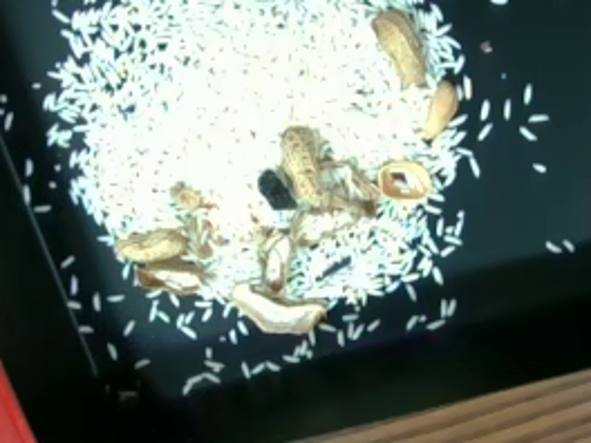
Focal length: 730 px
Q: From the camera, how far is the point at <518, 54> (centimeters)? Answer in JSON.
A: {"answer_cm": 23.7}
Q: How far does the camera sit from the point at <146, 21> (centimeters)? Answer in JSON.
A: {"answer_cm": 24.5}
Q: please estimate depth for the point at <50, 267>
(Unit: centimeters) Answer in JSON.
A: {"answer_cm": 26.9}
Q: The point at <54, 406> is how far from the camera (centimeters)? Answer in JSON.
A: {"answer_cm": 25.4}
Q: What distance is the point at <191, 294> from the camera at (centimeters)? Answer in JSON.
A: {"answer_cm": 26.5}
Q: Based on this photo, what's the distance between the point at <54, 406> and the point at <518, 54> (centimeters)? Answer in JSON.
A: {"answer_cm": 19.8}
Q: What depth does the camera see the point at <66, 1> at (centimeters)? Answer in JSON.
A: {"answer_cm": 24.7}
